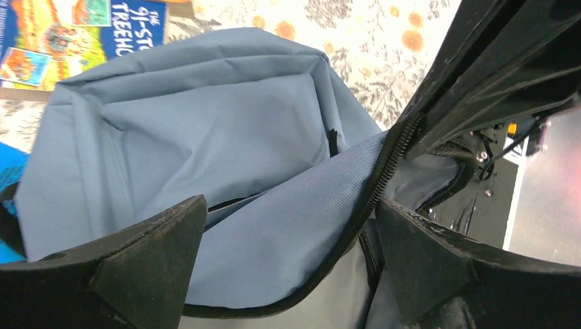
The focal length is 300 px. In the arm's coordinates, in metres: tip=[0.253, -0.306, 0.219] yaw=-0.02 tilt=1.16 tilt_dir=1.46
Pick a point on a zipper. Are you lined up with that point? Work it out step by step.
Zipper: pixel (402, 131)
Spot straight below the gripper: (282, 208)
Gap right in the image ≈ 0.046 m
Gap up in the image ≈ 0.030 m
Image right, in the arm's axes = (cos(yaw), sin(yaw)) = (cos(-0.02), sin(-0.02)) = (1.000, -0.020)
Image up, in the arm's axes = (-sin(yaw), cos(yaw)) = (0.020, 1.000)
Move = gap right × image right + gap up × image up = 0.046 × (1.000, -0.020) + 0.030 × (0.020, 1.000) = (0.047, 0.029) m
Target = tip + move = (0.253, -0.306) + (0.047, 0.029) = (0.300, -0.277) m
Length of the move = √(0.047² + 0.029²) = 0.055 m
Lined up (within 0.02 m)? 0.055 ≥ 0.02, so no
